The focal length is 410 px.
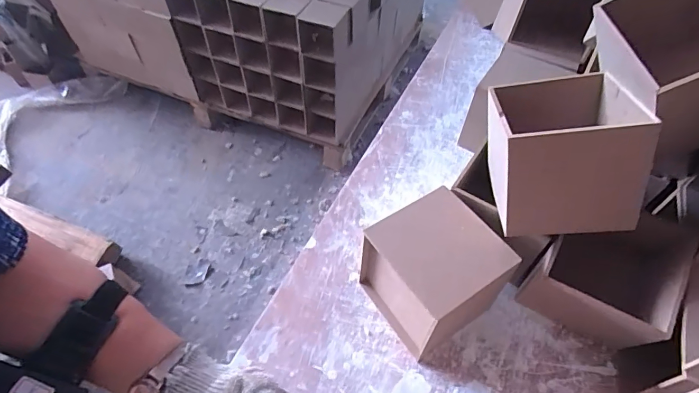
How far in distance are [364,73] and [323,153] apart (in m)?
0.316

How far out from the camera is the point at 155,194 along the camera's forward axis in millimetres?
1455

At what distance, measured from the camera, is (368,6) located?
4.344 feet

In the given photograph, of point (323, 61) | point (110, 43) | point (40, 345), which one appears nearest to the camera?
point (40, 345)

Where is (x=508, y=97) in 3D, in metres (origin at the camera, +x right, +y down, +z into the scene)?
(0.162, -0.101, 0.422)

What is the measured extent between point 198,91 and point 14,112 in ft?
2.878

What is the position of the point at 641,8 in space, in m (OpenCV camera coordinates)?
(0.251, -0.162, 0.358)

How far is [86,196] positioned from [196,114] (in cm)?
49.7

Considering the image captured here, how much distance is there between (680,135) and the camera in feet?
1.130

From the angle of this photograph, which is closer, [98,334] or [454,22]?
[98,334]

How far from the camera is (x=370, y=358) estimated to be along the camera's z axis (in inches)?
17.21

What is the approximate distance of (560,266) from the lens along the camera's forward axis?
46.0cm

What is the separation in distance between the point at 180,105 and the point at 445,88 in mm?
1321

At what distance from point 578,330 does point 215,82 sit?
138.1 centimetres

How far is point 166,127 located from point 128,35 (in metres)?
0.365

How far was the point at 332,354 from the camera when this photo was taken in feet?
1.439

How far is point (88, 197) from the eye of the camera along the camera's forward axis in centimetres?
146.8

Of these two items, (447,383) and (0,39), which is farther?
(0,39)

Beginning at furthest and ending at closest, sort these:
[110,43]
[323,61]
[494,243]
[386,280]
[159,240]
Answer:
[110,43]
[159,240]
[323,61]
[386,280]
[494,243]

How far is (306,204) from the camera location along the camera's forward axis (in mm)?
1451

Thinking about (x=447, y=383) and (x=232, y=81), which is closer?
(x=447, y=383)

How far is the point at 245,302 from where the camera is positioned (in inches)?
47.31

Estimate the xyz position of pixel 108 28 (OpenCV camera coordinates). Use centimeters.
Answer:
(-86.1, -60.2, 148.3)
